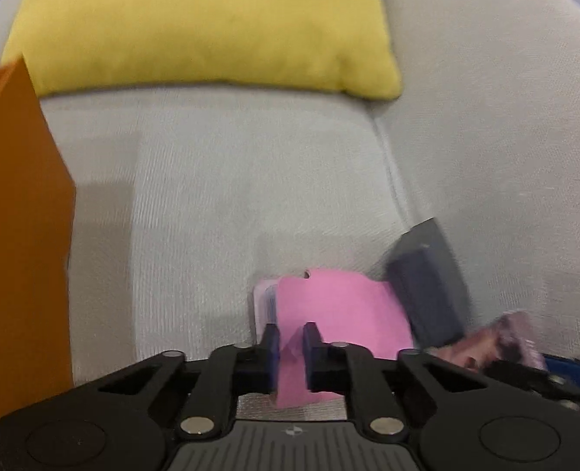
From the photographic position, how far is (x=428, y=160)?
1.064ft

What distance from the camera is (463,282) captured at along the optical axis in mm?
265

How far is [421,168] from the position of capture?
33.1 centimetres

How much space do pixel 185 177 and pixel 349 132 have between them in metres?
0.189

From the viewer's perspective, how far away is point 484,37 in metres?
0.247

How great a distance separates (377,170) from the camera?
1.098 ft

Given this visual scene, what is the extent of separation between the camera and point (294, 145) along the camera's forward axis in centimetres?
31.8

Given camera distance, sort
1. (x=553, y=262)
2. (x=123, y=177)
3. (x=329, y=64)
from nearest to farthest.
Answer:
(x=553, y=262) < (x=123, y=177) < (x=329, y=64)

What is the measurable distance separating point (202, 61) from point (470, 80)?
27.4 cm

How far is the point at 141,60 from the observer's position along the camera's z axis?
27.5 cm

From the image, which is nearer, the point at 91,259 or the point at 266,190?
the point at 91,259

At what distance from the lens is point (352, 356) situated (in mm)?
96

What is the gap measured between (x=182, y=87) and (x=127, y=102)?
0.205ft

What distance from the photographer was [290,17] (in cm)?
28.2

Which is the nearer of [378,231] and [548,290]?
[548,290]

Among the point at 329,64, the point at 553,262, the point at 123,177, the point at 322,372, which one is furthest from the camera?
the point at 329,64

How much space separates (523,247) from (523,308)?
0.170ft

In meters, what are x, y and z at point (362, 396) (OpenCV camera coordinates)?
(0.018, 0.039, 0.071)

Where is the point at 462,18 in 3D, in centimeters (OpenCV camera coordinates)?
(18.7, -24.3, 26.5)

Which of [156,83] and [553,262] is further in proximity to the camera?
[156,83]

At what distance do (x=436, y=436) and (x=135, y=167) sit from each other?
284mm

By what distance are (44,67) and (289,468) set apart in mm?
389

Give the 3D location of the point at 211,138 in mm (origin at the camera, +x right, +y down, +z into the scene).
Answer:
(-74, -93, 296)
